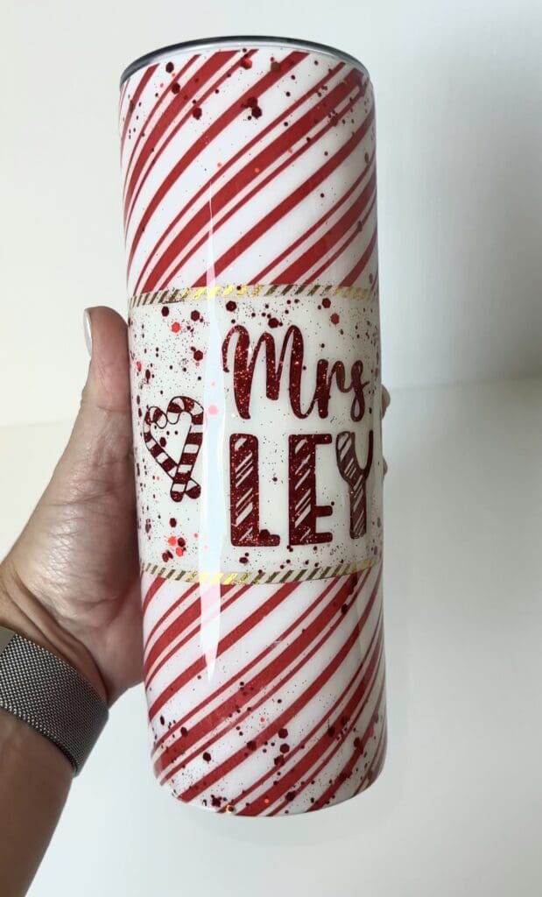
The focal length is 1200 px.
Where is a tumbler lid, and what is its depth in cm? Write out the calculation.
Pixel: (241, 44)
Edge pixels: (122, 73), (354, 57)
Apparent size = √((354 - 122)² + (73 - 57)²) = 233 px
Physical size ≈ 6.3 cm
Depth = focal length × physical size / apparent size = 1200 × 6.3 / 233 = 32.4 cm
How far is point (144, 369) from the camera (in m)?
0.351
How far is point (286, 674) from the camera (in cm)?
33.9
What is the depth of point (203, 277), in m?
0.333
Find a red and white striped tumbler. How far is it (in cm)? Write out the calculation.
Pixel: (255, 420)
Edge pixels: (244, 38), (271, 813)
Apparent size = √((271 - 244)² + (813 - 38)²) = 775 px
Physical size ≈ 21.8 cm
Depth = focal length × physical size / apparent size = 1200 × 21.8 / 775 = 33.8 cm
